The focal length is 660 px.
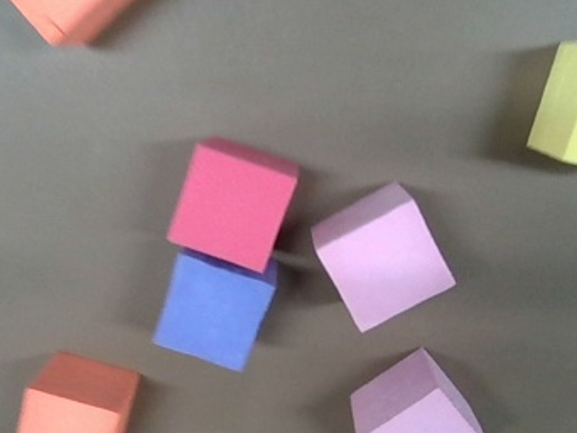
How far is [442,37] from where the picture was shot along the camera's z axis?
417 mm

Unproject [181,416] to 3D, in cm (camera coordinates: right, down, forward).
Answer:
(-8.1, 15.1, 47.7)

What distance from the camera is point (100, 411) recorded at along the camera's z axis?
41.3 centimetres

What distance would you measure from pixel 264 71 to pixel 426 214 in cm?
14.2

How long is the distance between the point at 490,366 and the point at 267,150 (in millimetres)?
221

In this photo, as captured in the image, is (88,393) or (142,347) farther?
(142,347)

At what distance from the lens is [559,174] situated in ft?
1.433

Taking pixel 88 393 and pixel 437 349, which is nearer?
pixel 88 393

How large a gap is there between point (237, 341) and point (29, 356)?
0.173 metres

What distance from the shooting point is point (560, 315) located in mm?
458

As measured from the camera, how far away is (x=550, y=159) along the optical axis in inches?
17.11

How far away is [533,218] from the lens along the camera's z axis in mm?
443

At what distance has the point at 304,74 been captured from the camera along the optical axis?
16.62 inches

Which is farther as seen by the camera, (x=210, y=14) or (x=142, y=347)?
(x=142, y=347)

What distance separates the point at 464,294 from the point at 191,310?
19.1cm

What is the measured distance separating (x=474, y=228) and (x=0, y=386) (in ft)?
1.186

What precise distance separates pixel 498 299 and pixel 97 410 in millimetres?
282

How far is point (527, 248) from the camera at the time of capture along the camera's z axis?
0.448 meters

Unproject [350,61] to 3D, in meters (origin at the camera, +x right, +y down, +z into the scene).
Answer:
(0.038, -0.096, 0.420)

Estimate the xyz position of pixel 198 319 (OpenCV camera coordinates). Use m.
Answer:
(-0.056, 0.064, 0.397)

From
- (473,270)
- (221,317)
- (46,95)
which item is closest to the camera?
(221,317)

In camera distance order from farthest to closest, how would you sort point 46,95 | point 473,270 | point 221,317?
1. point 473,270
2. point 46,95
3. point 221,317

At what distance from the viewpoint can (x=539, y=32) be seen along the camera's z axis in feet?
1.368
